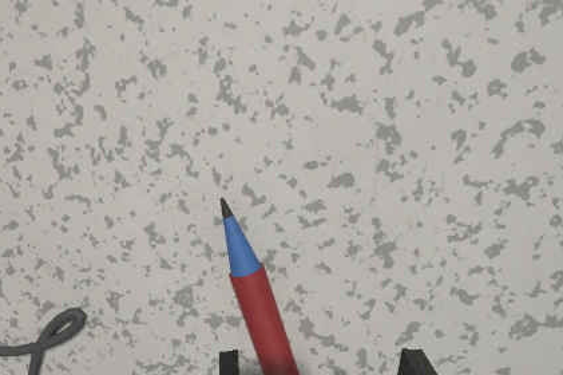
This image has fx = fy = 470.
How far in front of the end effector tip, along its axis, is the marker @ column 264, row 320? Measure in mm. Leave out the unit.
84
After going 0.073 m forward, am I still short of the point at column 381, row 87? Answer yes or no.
yes
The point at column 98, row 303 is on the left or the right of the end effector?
left
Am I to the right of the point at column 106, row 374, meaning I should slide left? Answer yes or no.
yes
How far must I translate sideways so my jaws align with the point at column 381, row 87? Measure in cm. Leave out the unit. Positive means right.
+3.9
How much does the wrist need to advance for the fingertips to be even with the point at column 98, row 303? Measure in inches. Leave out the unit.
4.6
